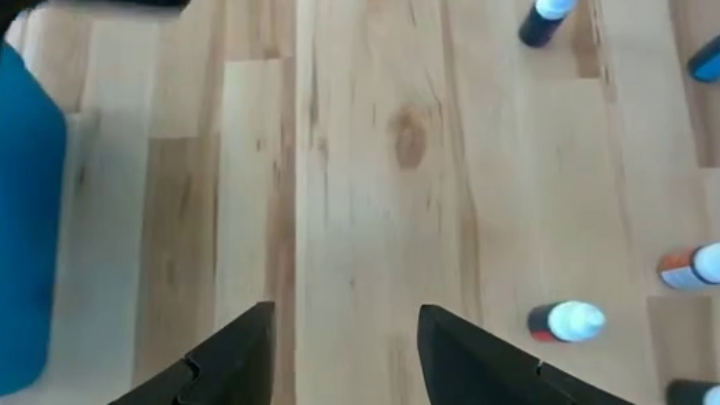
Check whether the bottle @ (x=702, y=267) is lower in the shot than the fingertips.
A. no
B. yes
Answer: A.
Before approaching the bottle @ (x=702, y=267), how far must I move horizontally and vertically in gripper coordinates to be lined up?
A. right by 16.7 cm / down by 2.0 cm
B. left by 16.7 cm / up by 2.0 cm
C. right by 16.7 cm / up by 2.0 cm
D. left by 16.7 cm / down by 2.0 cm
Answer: A.
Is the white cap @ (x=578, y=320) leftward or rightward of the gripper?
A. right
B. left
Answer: A.
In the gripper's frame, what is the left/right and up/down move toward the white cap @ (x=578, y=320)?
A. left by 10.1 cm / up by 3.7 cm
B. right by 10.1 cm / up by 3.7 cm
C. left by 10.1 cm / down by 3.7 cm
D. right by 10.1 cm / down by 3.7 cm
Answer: D.
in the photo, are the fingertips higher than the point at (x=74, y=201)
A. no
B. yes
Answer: A.
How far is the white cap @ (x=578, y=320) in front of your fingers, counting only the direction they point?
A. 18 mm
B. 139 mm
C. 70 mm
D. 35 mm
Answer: C.
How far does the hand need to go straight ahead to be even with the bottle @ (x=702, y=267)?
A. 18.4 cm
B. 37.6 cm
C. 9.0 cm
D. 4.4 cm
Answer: C.
